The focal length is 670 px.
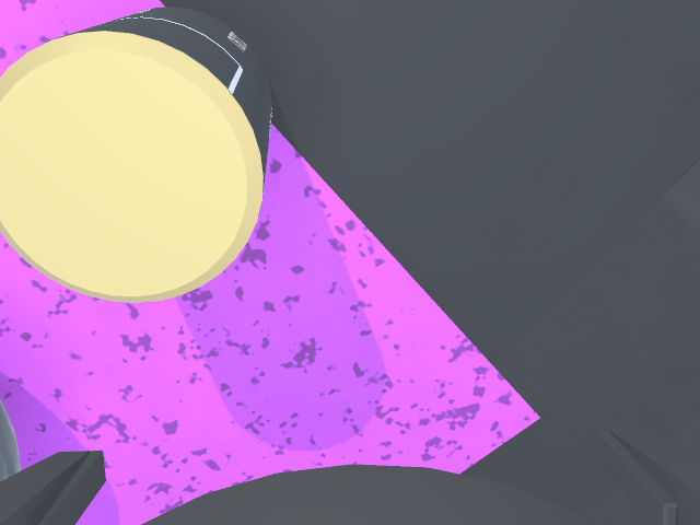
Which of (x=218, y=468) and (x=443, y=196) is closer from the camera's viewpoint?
(x=443, y=196)

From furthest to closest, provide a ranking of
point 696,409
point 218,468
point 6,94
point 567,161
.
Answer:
point 696,409, point 218,468, point 567,161, point 6,94

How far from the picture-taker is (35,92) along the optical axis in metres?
0.162

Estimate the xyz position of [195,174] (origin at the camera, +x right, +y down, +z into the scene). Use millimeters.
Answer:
(-40, -23, 174)

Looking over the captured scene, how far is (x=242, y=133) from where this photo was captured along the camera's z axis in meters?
0.172

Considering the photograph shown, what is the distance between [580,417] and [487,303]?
116.0 cm

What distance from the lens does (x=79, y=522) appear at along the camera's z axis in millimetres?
357

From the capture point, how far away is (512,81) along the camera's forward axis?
0.281 metres

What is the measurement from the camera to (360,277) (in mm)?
312

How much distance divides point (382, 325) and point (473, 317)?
0.045 m

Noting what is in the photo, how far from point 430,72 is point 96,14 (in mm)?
134

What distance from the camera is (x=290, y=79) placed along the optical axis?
0.274 metres

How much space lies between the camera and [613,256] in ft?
4.015

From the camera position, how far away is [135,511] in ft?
1.173

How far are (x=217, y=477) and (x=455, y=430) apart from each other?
12.9cm

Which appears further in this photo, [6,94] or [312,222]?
[312,222]

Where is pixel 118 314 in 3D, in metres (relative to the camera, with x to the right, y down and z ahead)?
(-0.107, 0.024, 0.309)

